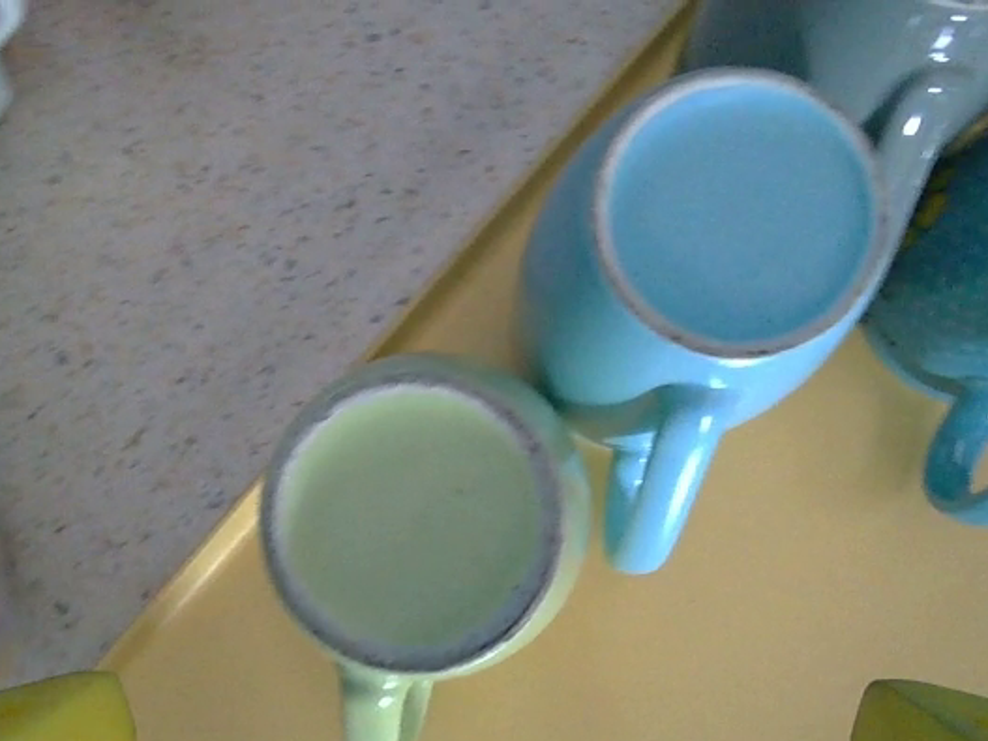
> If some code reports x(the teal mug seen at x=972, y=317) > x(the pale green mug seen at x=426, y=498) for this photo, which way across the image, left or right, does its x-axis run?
Right
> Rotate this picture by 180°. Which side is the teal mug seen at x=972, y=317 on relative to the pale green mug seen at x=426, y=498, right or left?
Left
